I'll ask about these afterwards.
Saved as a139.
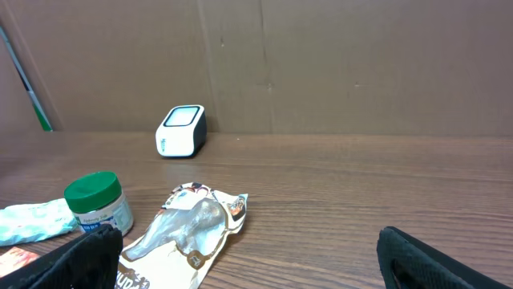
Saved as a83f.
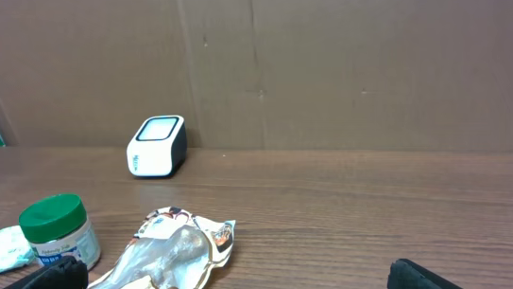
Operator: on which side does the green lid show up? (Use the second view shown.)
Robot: left
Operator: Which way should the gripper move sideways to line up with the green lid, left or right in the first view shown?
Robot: left
